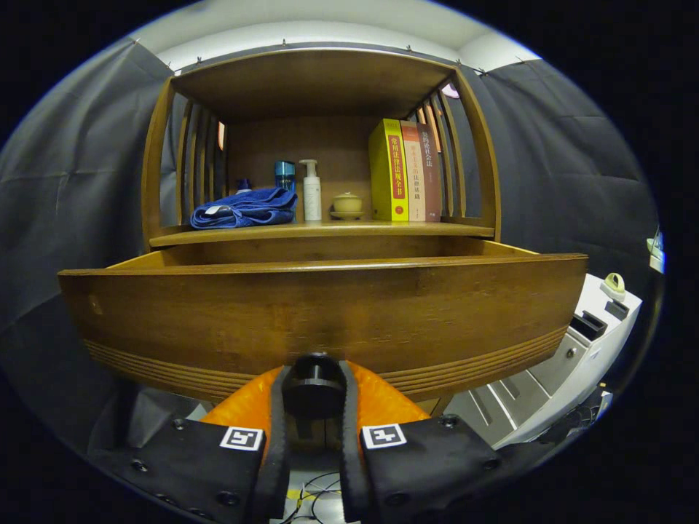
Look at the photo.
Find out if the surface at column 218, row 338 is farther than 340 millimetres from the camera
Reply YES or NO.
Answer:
NO.
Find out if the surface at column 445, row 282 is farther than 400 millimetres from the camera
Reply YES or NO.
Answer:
NO.
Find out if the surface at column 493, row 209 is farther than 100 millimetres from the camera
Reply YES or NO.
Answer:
YES.
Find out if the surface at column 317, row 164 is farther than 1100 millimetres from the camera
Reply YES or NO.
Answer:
NO.
